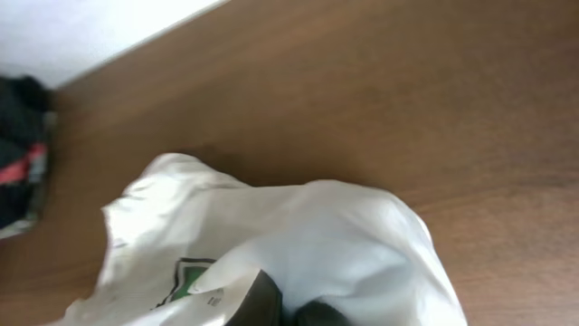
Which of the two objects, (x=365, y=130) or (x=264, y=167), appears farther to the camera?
(x=264, y=167)

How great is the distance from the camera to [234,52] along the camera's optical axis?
47.8 centimetres

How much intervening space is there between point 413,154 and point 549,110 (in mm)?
136

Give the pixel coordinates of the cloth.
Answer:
[308,225]

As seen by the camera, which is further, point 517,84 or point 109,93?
point 109,93

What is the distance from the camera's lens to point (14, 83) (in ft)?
1.863

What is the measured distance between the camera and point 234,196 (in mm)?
385

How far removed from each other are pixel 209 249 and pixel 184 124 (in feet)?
0.693

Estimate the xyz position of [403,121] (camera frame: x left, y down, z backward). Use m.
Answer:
(-0.138, -0.048, -0.349)

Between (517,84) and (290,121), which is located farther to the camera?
(290,121)

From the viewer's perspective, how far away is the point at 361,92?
0.378 meters

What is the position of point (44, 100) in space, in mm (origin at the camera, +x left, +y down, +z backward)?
(502, -128, -603)

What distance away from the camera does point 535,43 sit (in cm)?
31.6

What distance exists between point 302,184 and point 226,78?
0.221 m

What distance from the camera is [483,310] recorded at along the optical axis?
0.276 meters

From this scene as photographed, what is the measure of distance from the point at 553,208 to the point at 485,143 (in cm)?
8.3

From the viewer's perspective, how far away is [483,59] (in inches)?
13.06

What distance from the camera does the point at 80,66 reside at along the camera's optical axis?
611 mm
